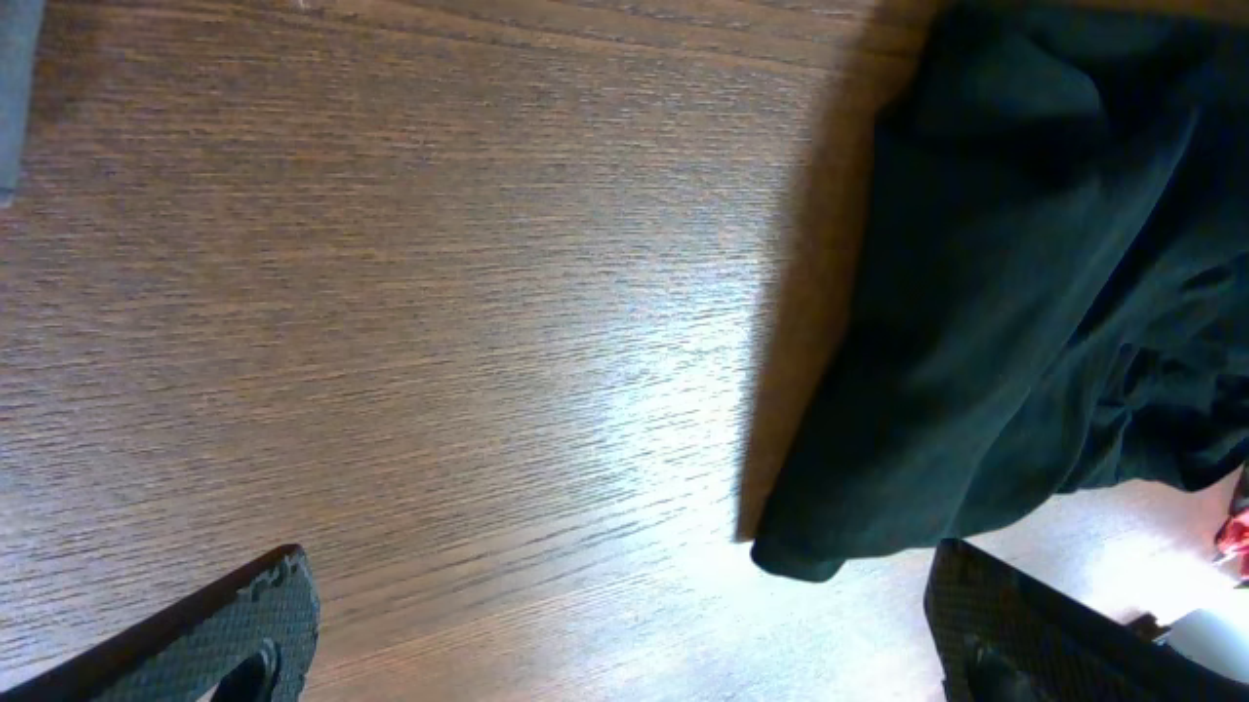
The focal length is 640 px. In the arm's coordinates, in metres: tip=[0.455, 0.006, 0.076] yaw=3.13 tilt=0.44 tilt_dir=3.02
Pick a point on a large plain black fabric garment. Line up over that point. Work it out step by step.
Large plain black fabric garment: pixel (1043, 311)
Where the gripper would land: (482, 336)
Gap right in the image ≈ 0.176 m
Gap up in the image ≈ -0.011 m (measured parallel to the ground, though from here the point appears above the landing spot)
Image right, in the arm's axes = (cos(yaw), sin(yaw)) = (cos(3.13), sin(3.13)) = (-1.000, 0.012)
Image up, in the arm's axes = (-sin(yaw), cos(yaw)) = (-0.012, -1.000)
Move = gap right · image right + gap up · image up = 0.176 · (-1.000, 0.012) + (-0.011) · (-0.012, -1.000) = (-0.176, 0.013) m
New position = tip + move = (0.455, 0.006) + (-0.176, 0.013) = (0.279, 0.019) m
Distance to move = √((-0.176)² + 0.013²) = 0.176 m
Lined up before moving (within 0.02 m)? 0.176 ≥ 0.02, so no
